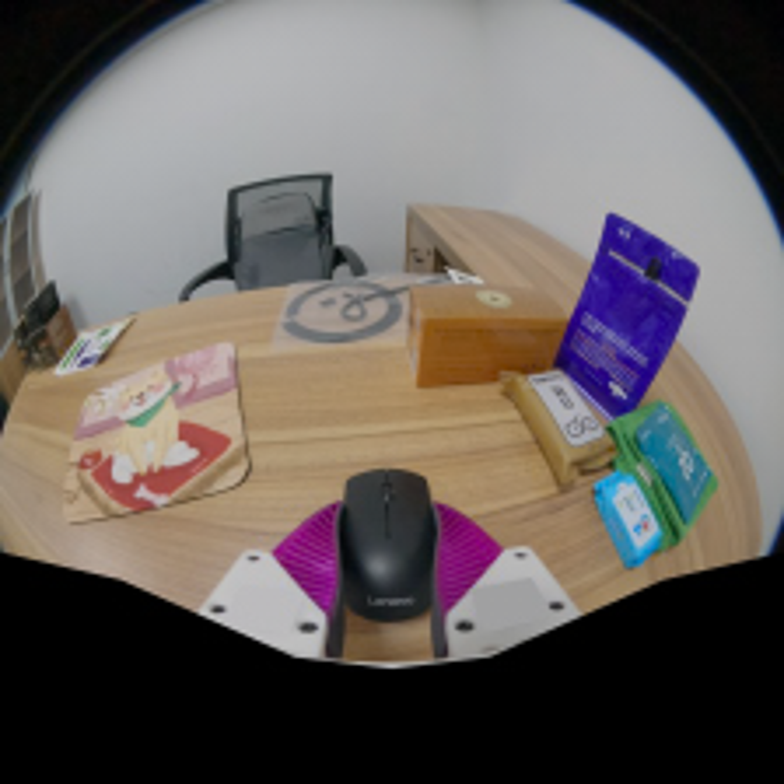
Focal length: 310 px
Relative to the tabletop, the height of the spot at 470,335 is 5.8 cm.
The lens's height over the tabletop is 20.4 cm.
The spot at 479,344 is 4.8 cm above the tabletop.
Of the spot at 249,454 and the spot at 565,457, the spot at 565,457 is higher.
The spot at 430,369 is 2.3 cm above the tabletop.
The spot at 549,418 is 3.1 cm above the tabletop.
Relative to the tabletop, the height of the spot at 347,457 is 0.0 cm.
